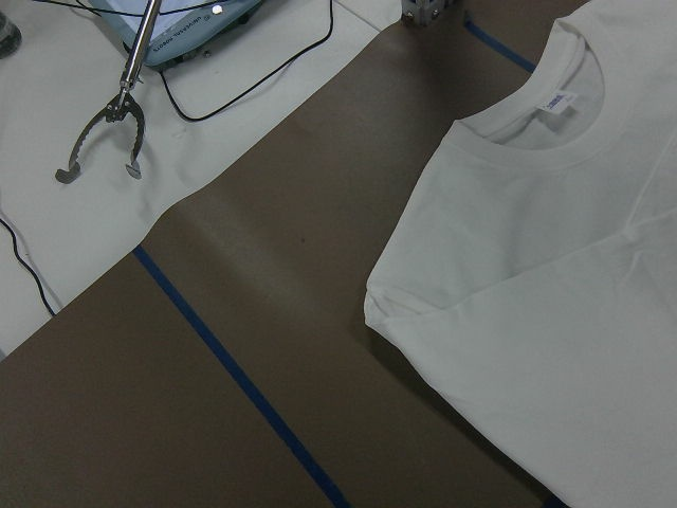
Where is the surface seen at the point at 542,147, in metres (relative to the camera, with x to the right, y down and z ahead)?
(0.184, -0.099, 0.445)

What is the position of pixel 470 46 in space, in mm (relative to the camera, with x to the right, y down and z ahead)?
(133, -213, 498)

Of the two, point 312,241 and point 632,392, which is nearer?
point 632,392

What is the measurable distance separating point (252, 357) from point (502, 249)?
23.1 cm

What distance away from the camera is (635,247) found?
1.300ft

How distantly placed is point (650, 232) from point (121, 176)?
23.49 inches

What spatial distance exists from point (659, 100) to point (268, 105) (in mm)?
438

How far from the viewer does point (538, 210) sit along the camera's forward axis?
0.423 m

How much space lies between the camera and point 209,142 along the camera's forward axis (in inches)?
25.21

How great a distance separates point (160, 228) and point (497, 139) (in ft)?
1.083

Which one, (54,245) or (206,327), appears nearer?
(206,327)

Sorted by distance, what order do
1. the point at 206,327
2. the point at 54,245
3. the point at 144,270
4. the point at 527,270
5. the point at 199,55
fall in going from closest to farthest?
1. the point at 527,270
2. the point at 206,327
3. the point at 144,270
4. the point at 54,245
5. the point at 199,55

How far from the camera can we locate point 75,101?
707 mm

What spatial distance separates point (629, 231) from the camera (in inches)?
15.84

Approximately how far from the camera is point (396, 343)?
0.398m

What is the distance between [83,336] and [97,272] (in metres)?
0.165

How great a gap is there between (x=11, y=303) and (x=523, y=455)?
0.595m

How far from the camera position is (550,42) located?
1.583ft

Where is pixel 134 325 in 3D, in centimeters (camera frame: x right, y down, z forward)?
(-18.5, 6.2, 44.7)

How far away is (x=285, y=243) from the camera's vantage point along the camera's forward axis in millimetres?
452

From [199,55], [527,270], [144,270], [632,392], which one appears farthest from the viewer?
[199,55]

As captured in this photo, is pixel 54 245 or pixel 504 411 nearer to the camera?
pixel 504 411

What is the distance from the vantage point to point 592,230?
0.408 meters
